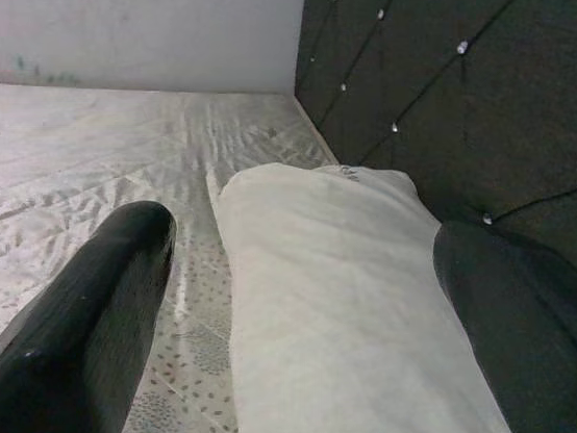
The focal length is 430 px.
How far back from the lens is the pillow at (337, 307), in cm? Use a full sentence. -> The pillow at (337, 307) is at a depth of 43.8 cm.
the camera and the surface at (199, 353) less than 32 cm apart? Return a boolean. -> false
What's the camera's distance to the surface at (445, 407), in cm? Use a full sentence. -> Measured from the camera, the surface at (445, 407) is 35.6 cm away.
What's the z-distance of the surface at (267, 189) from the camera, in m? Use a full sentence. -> From the lens, the surface at (267, 189) is about 0.663 m away.
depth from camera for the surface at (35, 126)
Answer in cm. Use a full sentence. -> Looking through the camera, the surface at (35, 126) is about 99.2 cm away.
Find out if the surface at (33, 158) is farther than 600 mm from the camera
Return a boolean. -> true
